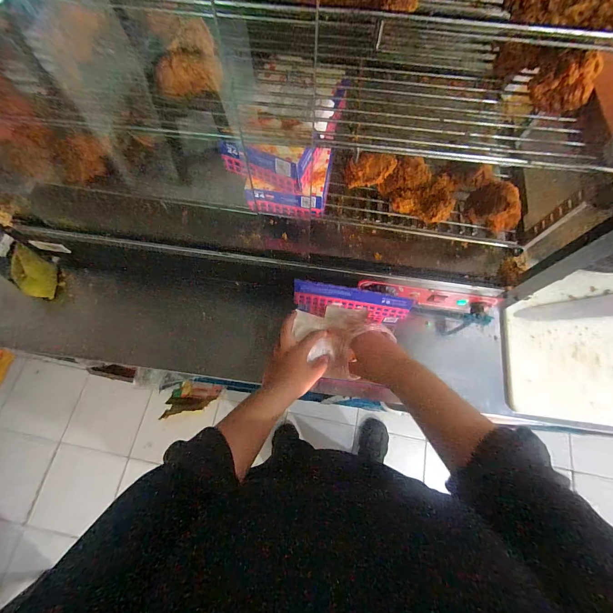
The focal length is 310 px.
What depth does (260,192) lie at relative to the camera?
0.449 metres

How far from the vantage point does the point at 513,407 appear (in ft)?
1.807

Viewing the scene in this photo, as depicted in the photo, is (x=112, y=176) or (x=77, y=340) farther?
(x=77, y=340)

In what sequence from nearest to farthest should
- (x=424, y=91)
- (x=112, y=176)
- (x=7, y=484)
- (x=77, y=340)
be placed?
(x=424, y=91), (x=112, y=176), (x=77, y=340), (x=7, y=484)

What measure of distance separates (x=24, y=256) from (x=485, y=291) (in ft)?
2.672

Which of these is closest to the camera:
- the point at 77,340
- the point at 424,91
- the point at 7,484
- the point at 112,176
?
the point at 424,91

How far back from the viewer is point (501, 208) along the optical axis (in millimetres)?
433

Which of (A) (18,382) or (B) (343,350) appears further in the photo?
(A) (18,382)

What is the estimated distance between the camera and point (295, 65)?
17.36 inches

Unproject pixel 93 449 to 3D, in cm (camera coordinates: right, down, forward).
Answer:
(-95.7, 64.6, 140.1)

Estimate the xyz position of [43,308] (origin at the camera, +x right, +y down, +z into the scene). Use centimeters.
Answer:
(-51.6, 0.3, 61.2)

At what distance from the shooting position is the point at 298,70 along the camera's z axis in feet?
1.451

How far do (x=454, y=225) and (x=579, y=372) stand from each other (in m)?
0.359

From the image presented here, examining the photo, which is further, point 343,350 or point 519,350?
point 519,350

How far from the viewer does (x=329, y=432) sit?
1.304 meters

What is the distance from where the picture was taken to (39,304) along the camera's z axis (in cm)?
60.6

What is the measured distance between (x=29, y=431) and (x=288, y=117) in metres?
1.570

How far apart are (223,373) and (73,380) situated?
3.226 ft

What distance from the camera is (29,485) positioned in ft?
4.113

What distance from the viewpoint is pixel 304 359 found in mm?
508

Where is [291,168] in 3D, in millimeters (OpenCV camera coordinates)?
(-19, -174, 392)

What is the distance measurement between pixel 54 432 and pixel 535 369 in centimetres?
168.4

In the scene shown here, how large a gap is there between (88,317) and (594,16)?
82.0 cm
